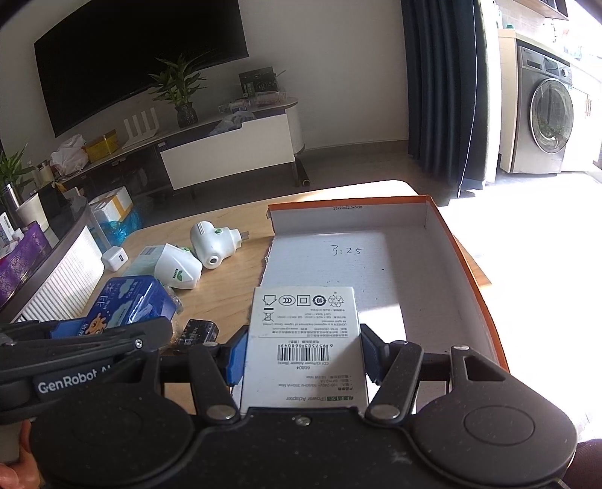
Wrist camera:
- pixel x=104, y=163 or the orange-rimmed tray at x=432, y=276 nearer camera: orange-rimmed tray at x=432, y=276
- white adapter box position in the image: x=304, y=338
